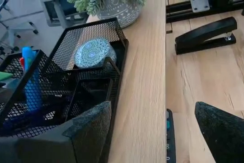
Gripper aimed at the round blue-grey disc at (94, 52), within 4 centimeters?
no
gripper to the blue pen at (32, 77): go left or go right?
left
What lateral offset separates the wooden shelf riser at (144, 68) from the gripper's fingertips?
0.5 centimeters to the left
